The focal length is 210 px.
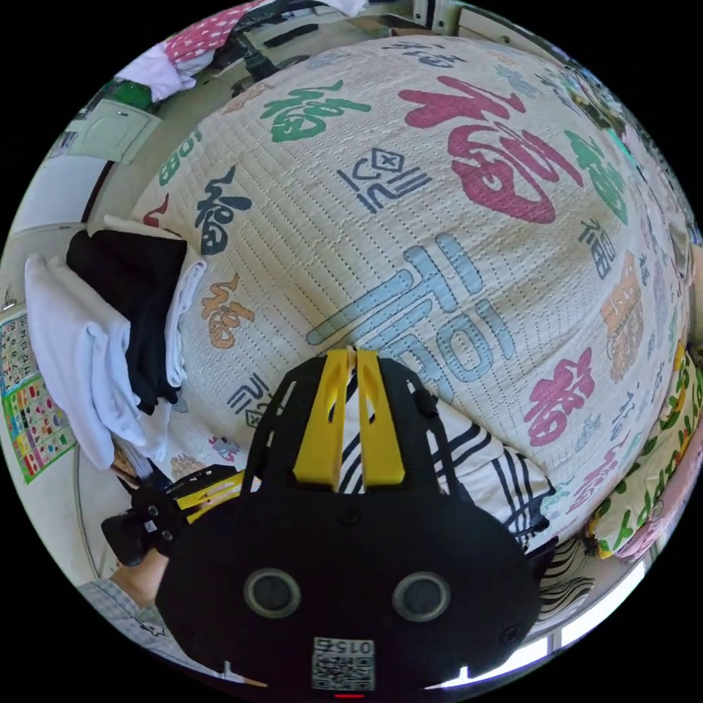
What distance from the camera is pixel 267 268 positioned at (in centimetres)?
12.7

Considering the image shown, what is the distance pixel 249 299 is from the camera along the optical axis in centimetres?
13.6

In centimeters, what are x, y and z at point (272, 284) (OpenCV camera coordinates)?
(-5.5, -5.1, 13.0)

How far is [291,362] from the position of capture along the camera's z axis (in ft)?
0.49

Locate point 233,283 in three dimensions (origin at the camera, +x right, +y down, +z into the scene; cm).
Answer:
(-9.0, -5.6, 13.3)

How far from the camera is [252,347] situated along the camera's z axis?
148mm

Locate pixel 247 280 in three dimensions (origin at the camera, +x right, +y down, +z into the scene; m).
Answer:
(-0.076, -0.056, 0.131)

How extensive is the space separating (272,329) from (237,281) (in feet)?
0.15

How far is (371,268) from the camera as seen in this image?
0.386ft

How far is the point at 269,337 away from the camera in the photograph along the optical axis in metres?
0.14

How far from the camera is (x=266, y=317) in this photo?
0.14 metres

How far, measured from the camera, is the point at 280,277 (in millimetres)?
128

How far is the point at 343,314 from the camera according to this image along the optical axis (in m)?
0.13
